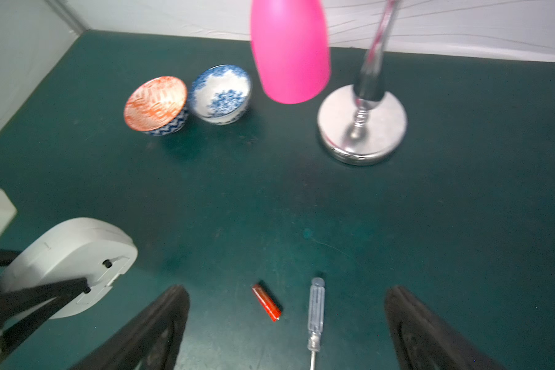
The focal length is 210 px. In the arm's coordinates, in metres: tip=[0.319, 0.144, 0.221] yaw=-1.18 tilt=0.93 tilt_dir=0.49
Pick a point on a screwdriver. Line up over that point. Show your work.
Screwdriver: at (317, 284)
Going straight down, the gripper lands at: (303, 295)
Gap right in the picture ≈ 0.021 m
Gap up in the picture ≈ 0.013 m
Picture right, in the arm's axes = (cos(yaw), sin(yaw)) = (cos(-1.18), sin(-1.18)) = (0.381, -0.925)
Picture up, in the arm's axes = (-sin(yaw), cos(yaw)) = (0.925, 0.381)
Move = gap right × picture right + gap up × picture up = 0.021 × (0.381, -0.925) + 0.013 × (0.925, 0.381) = (0.020, -0.014) m
Target = tip + move = (0.319, 0.144) + (0.020, -0.014) = (0.339, 0.130) m
Distance to move = √(0.020² + (-0.014)²) = 0.024 m
Lined up before moving (within 0.02 m)? 0.024 ≥ 0.02, so no
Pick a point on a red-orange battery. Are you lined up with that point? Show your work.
Red-orange battery: at (268, 305)
Going straight down, the gripper lands at: (303, 295)
Gap right in the picture ≈ -0.047 m
Gap up in the picture ≈ -0.011 m
Picture right, in the arm's axes = (cos(yaw), sin(yaw)) = (cos(-1.18), sin(-1.18)) = (0.381, -0.925)
Picture up, in the arm's axes = (-sin(yaw), cos(yaw)) = (0.925, 0.381)
Move = gap right × picture right + gap up × picture up = -0.047 × (0.381, -0.925) + (-0.011) × (0.925, 0.381) = (-0.028, 0.039) m
Target = tip + move = (0.319, 0.144) + (-0.028, 0.039) = (0.291, 0.183) m
Distance to move = √((-0.028)² + 0.039²) = 0.048 m
Lined up (within 0.02 m)? 0.048 ≥ 0.02, so no
